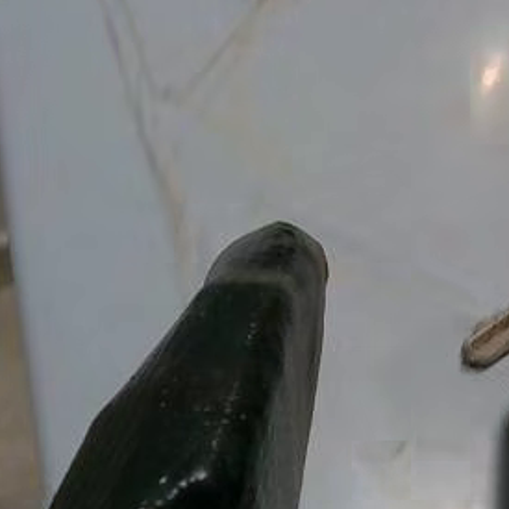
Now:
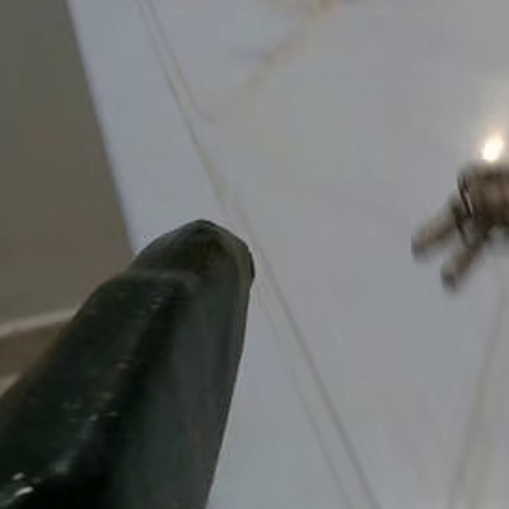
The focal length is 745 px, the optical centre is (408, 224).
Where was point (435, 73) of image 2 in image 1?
[505, 37]
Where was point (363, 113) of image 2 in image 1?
[403, 101]
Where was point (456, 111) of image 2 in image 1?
out of view
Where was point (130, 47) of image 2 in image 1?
out of view
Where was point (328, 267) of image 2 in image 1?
[354, 406]
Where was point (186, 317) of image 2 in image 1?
on the gripper
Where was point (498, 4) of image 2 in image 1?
out of view
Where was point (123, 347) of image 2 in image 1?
on the gripper
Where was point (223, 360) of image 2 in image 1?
on the gripper
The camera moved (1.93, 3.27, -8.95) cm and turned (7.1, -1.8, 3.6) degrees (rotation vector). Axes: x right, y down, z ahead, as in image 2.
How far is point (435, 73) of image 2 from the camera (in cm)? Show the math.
In image 1: (505, 37)
Lens distortion: small
With the camera's turn undone = (505, 37) rotated by (-7.1, 1.8, -3.6) degrees = (517, 126)
Disparity in x = 517 − 435 = 82 px
Pixels from centre = 517 − 408 = 109 px
Depth = (focal length × move right − pixels from centre × move ahead) / disparity = (745 × 1.93 − 109 × (-8.95)) / 82 = (1437.85 − (-975.55)) / 82 = 2413.4 / 82 = 29.4 cm
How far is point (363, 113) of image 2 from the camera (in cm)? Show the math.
In image 1: (403, 101)
Lens distortion: small
With the camera's turn undone = (403, 101) rotated by (-7.1, 1.8, -3.6) degrees = (422, 194)
Disparity in y = 194 − 113 = 81 px
Pixels from centre = 194 − 224 = -30 px
Depth = (focal length × move down − pixels from centre × move ahead) / disparity = (745 × 3.27 − (-30) × (-8.95)) / 81 = (2436.15 − 268.5) / 81 = 2167.65 / 81 = 26.8 cm
